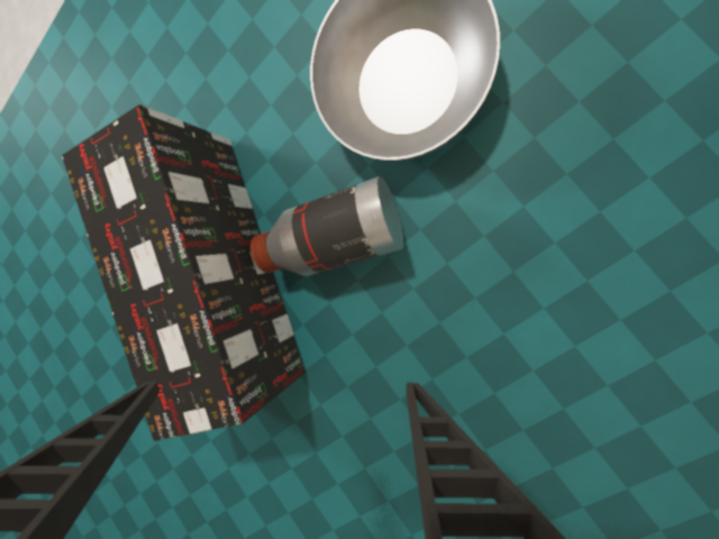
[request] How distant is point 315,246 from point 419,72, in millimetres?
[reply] 140 mm
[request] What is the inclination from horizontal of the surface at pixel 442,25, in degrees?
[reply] 31 degrees
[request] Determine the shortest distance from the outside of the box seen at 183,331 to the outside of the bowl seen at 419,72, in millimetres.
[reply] 93 mm
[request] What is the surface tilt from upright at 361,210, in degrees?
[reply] 80 degrees
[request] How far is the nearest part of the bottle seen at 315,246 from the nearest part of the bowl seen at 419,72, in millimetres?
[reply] 11 mm
